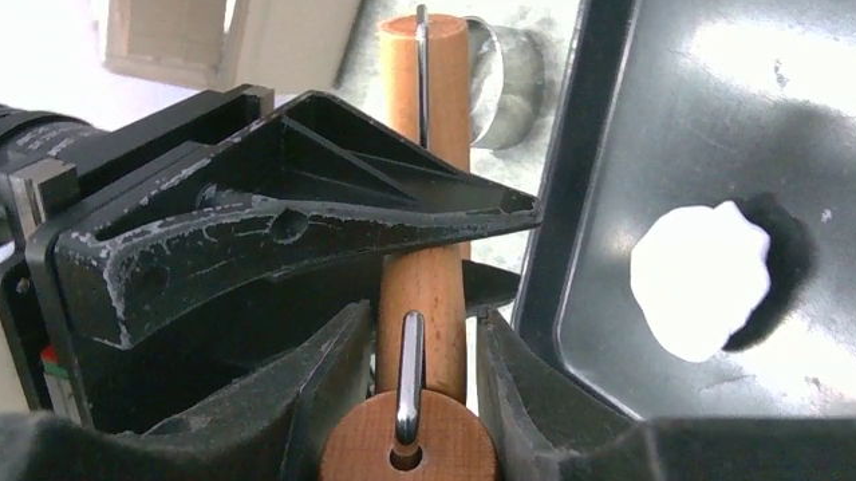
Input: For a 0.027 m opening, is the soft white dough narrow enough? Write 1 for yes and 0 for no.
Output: 0
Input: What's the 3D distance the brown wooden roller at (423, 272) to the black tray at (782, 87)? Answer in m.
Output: 0.180
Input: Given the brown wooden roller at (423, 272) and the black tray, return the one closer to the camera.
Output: brown wooden roller
